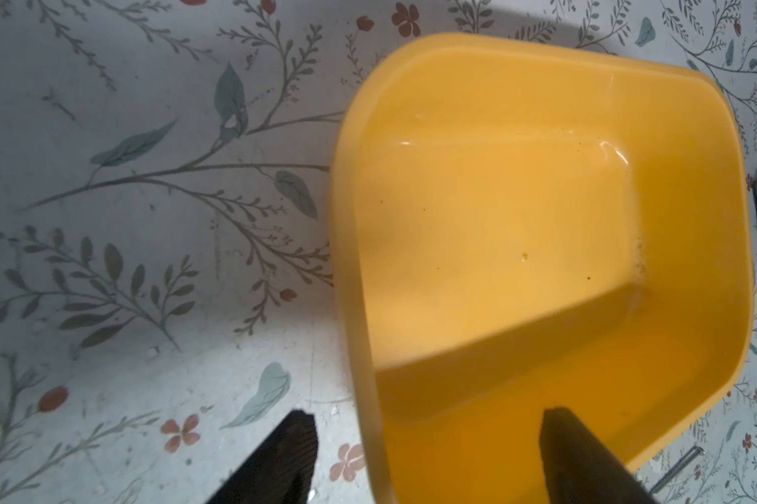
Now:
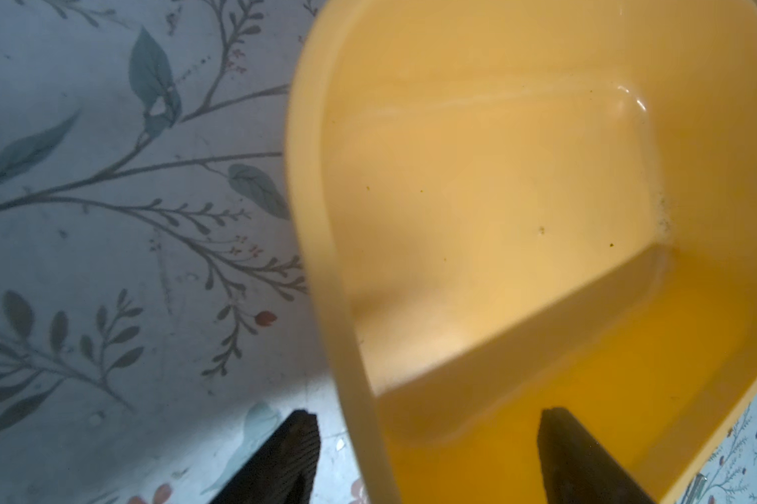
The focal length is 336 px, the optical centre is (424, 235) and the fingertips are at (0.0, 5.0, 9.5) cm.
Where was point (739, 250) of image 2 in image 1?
[700, 296]
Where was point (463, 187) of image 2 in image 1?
[460, 211]
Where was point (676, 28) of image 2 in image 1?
[648, 101]
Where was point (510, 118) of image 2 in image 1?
[505, 159]
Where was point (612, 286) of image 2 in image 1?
[585, 315]
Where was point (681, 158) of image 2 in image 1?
[655, 210]
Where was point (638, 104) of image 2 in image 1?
[621, 159]
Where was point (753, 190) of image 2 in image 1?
[713, 244]
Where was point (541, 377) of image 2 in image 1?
[513, 383]
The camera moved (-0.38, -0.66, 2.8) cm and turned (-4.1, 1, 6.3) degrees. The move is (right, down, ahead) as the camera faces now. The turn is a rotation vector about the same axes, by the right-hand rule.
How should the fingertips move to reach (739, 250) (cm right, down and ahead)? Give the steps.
In image 1: (700, 296)
Lens distortion: small
With the camera's turn undone = (700, 296) rotated by (4.1, -1, -6.3) degrees = (692, 241)
Shift in x = 692 - 739 = -47 px
Pixels from centre = 692 - 424 = 268 px
Depth = (focal length · move right - pixels from centre · move ahead) / shift = (336 · (-0.38) - 268 · 2.8) / (-47) = (-127.68 - 750.4) / (-47) = -878.08 / (-47) = 18.7 cm
Right of the camera = (x - centre x) · depth / focal length = (739 - 424) · 18.7 / 336 = 17.5 cm
Down from the camera = (y - centre y) · depth / focal length = (250 - 235) · 18.7 / 336 = 0.8 cm
Offset = (right, down, depth) - fingertips = (17.5, 0.8, 18.7) - (0.0, 5.0, 9.5) = (17.5, -4.2, 9.2) cm
Is that point where the fingertips would close? no
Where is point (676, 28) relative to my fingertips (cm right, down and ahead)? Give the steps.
In image 1: (648, 101)
Lens distortion: small
With the camera's turn undone = (648, 101) rotated by (4.1, -1, -6.3) degrees = (629, 50)
Shift in x = 629 - 676 = -47 px
Pixels from centre = 629 - 424 = 205 px
Depth = (focal length · move right - pixels from centre · move ahead) / shift = (336 · (-0.38) - 205 · 2.8) / (-47) = (-127.68 - 574) / (-47) = -701.68 / (-47) = 14.9 cm
Right of the camera ≈ 11.2 cm
Down from the camera ≈ -8.7 cm
Offset = (right, down, depth) - fingertips = (11.2, -8.7, 14.9) - (0.0, 5.0, 9.5) = (11.2, -13.7, 5.4) cm
Is that point where the fingertips would close? no
